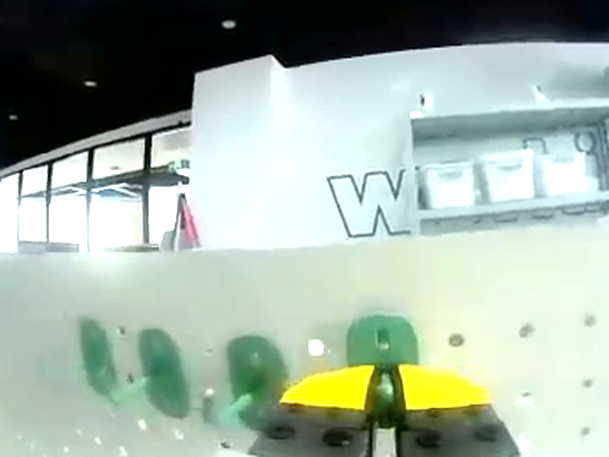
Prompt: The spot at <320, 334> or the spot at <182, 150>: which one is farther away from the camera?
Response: The spot at <182, 150>

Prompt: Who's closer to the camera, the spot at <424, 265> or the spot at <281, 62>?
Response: The spot at <424, 265>

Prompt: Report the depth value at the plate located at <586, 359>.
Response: 0.10 m

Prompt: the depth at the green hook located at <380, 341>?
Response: 0.12 m

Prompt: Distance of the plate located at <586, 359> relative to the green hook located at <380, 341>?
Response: 0.08 m

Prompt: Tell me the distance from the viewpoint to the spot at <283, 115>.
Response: 2.76 m

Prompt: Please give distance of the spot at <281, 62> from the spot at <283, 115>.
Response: 0.51 m

